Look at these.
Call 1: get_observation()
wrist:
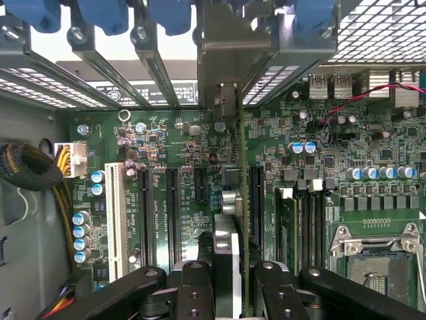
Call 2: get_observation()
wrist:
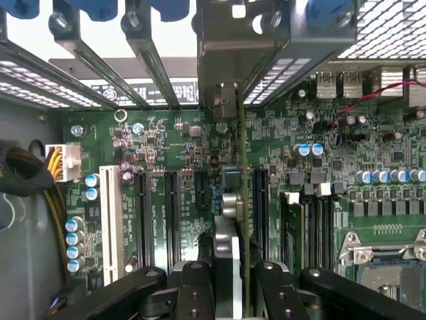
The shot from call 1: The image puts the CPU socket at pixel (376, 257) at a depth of 20.2 cm.
